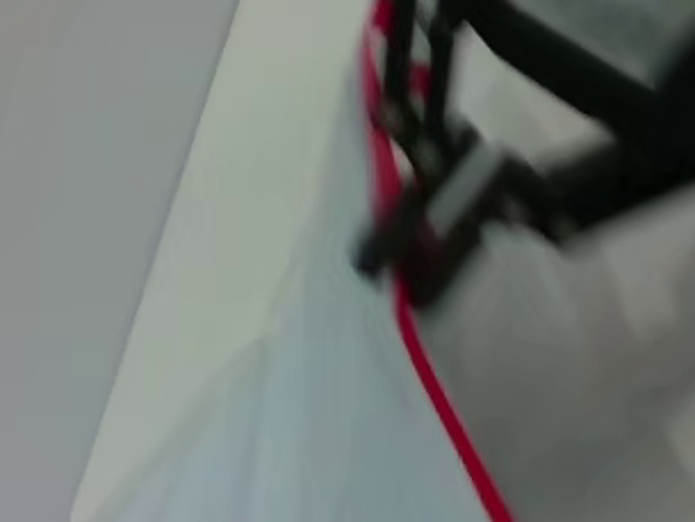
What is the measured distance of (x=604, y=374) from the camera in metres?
0.294

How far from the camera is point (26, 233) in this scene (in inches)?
17.37

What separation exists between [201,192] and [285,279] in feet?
0.294

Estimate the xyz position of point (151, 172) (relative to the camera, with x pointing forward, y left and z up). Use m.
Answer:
(0.497, 0.070, 0.032)

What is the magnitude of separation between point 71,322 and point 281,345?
0.309ft

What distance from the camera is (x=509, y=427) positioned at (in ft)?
1.011

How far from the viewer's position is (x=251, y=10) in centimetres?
53.4

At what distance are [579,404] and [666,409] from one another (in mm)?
23

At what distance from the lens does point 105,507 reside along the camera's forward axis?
0.426 m

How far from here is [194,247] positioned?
474mm

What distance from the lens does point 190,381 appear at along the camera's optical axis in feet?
1.416

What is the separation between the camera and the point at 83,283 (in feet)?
1.515

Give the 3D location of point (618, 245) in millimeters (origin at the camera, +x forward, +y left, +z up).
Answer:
(310, -60, 3)

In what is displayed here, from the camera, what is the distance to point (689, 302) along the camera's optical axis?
286mm

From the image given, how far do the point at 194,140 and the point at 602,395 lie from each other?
0.262 metres

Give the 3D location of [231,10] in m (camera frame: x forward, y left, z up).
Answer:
(0.543, 0.045, 0.098)
